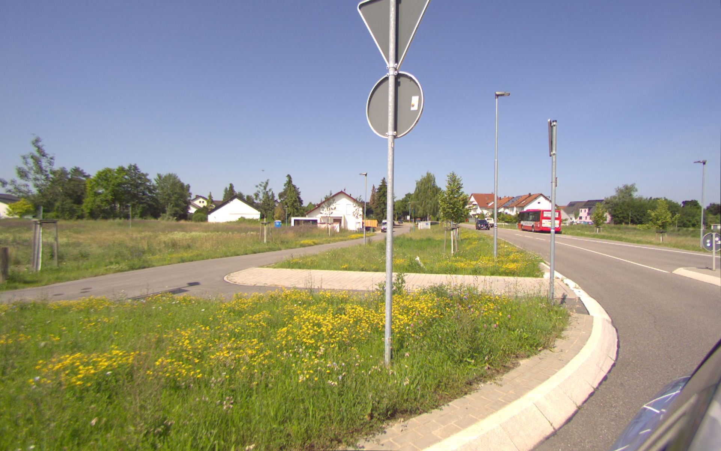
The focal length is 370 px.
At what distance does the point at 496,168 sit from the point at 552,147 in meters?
9.39

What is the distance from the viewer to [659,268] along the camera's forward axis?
13.3m

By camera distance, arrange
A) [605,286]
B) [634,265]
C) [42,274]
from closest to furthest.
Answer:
[605,286] < [42,274] < [634,265]

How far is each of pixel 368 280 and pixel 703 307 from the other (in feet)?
23.1

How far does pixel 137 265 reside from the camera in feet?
44.6

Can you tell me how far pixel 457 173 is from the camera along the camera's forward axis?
20186mm

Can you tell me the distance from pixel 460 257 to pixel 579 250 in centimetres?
1147

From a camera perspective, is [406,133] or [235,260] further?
[235,260]

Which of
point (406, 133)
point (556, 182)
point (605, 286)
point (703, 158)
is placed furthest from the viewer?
point (703, 158)

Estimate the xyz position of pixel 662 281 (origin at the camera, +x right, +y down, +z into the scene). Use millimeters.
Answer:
(8578, 1620, 10417)

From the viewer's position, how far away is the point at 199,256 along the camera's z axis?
16743 millimetres

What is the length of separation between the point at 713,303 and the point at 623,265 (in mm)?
7617

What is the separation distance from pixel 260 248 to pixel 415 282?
14.1 meters

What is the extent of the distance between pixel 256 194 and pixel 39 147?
14.1 meters

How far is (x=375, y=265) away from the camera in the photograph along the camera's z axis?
1236cm

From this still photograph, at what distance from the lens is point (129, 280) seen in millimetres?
10775

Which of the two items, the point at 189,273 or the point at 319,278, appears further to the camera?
the point at 189,273

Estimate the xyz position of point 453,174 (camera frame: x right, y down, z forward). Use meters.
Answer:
(5.23, -2.41, 19.99)

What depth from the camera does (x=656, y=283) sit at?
9.87m

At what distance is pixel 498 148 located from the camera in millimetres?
15003

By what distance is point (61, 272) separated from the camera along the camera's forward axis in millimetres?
11580

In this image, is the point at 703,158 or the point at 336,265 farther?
the point at 703,158

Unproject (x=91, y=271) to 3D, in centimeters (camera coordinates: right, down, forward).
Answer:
(-853, 157, 1201)
